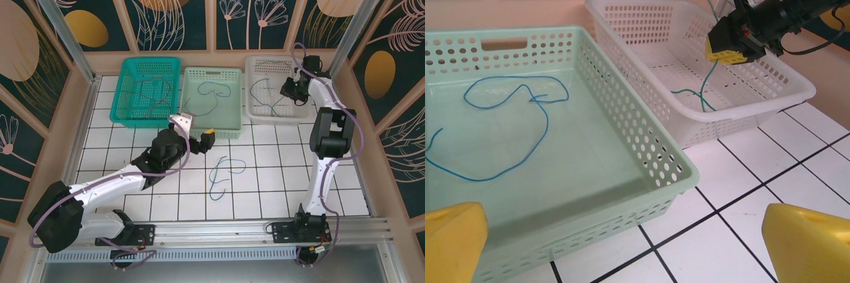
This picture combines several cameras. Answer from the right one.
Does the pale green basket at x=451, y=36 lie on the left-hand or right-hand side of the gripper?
left

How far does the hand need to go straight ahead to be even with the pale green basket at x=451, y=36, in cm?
33 centimetres

